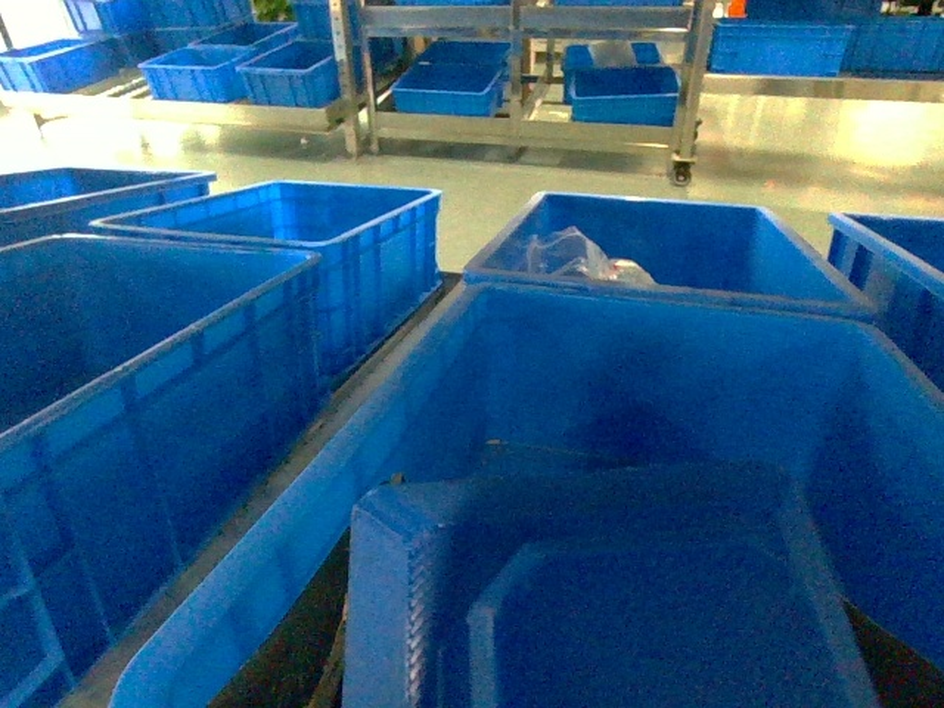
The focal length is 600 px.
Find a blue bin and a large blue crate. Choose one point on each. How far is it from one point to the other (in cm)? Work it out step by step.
Blue bin: at (764, 257), depth ≈ 78.2 cm
Large blue crate: at (162, 376), depth ≈ 37.9 cm
Difference across the image ≈ 59.5 cm
Depth difference = 78.2 - 37.9 = 40.3 cm
Straight-line distance = √(difference across the image² + depth difference²) = √(59.5² + 40.3²) = 71.9 cm
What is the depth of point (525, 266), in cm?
73.3
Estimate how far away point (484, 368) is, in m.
0.528
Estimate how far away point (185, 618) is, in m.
0.186
